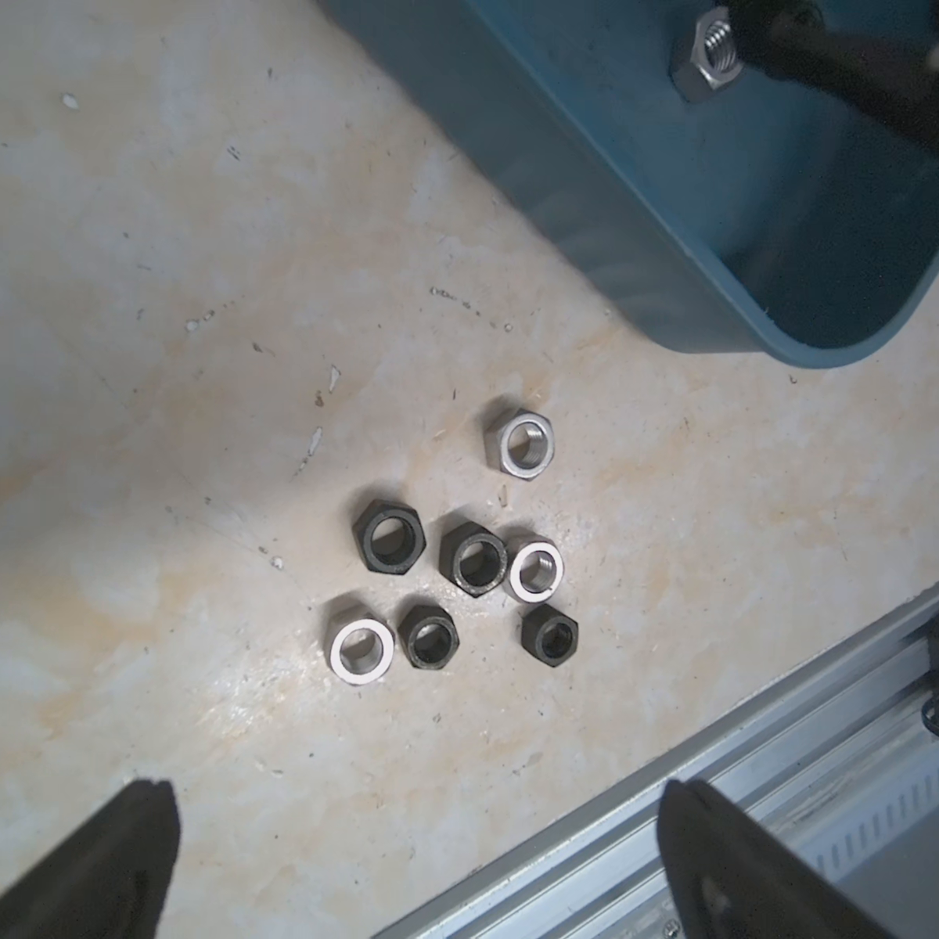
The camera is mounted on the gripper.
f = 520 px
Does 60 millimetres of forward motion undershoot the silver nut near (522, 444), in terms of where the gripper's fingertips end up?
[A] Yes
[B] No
[A] Yes
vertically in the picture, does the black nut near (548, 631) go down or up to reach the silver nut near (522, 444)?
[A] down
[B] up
[B] up
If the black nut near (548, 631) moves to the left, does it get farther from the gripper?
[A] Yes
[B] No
[B] No
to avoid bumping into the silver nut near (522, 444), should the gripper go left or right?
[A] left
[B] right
[A] left
